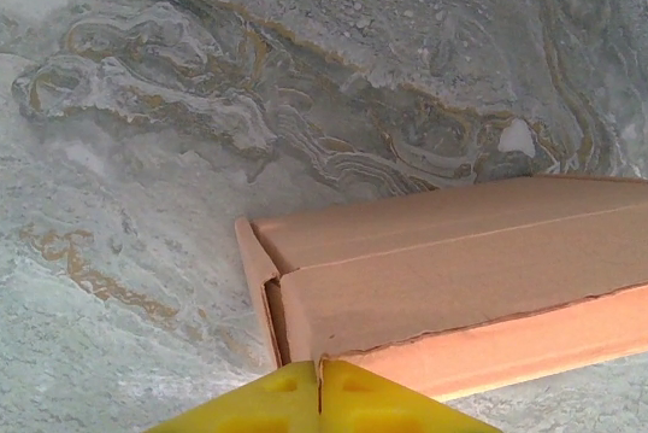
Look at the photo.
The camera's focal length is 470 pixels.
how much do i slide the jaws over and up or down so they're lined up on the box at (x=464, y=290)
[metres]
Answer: right by 0.034 meters, then up by 0.007 meters
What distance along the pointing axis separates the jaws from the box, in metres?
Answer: approximately 0.024 meters
